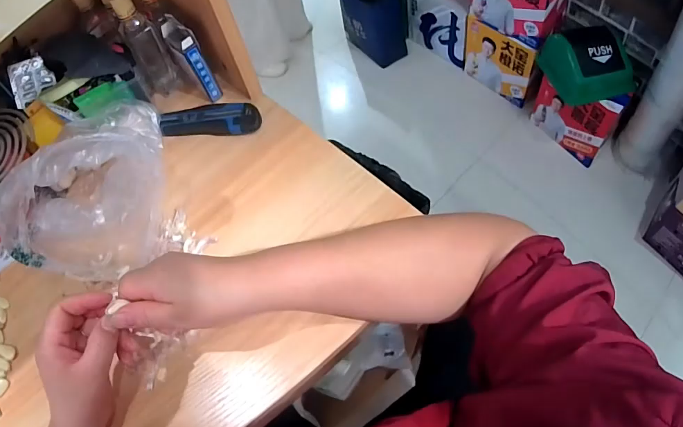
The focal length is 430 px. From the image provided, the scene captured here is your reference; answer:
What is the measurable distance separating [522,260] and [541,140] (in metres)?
1.187

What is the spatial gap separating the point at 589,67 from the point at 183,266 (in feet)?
3.889

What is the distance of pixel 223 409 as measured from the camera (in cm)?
33.0

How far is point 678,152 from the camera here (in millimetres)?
1082

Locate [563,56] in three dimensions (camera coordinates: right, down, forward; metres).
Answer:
(0.647, -0.427, 1.034)

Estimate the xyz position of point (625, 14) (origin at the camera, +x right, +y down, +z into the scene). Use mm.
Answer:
(884, -567, 964)

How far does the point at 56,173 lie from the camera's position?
1.017ft

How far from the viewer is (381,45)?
1.478m

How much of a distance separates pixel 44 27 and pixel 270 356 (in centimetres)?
53.0

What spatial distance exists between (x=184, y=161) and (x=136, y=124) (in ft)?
0.240

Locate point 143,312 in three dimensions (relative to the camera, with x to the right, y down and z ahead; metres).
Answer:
(-0.145, 0.076, 0.287)

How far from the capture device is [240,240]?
40.5 cm

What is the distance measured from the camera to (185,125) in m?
0.469

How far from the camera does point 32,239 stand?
37.8 centimetres

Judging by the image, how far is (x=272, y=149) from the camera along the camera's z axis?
17.72 inches

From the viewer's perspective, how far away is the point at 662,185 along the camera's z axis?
1.111 m
